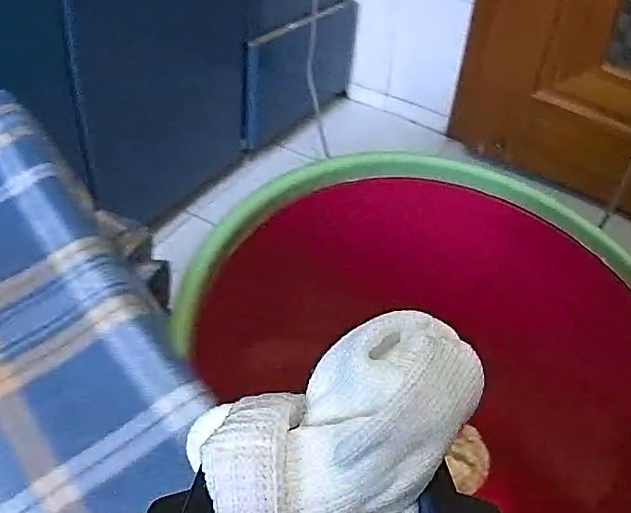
1. For this image, is the camera closer to the crumpled white cloth at (381, 410) or not, when compared with the blue checked table at (46, 465)? Reply YES or NO.
YES.
2. Which of the point at (153, 491) and the point at (401, 19) is at the greater distance from the camera?
point at (401, 19)
3. Could you estimate how far the point at (79, 99) is from the camera (centimetres)?
74.2
4. Which sits in front relative to the camera, the point at (173, 349) or the point at (68, 199)?
point at (173, 349)
5. Between the blue checked table at (46, 465) and the crumpled white cloth at (381, 410), how far is it (centimetres)?
12.0
6. I want to know how far the point at (3, 57) is from the camera. (Unit: centimetres)
59.7
7. Tell me the distance from the viewpoint to the point at (198, 20). (Unit: centimetres)
87.9
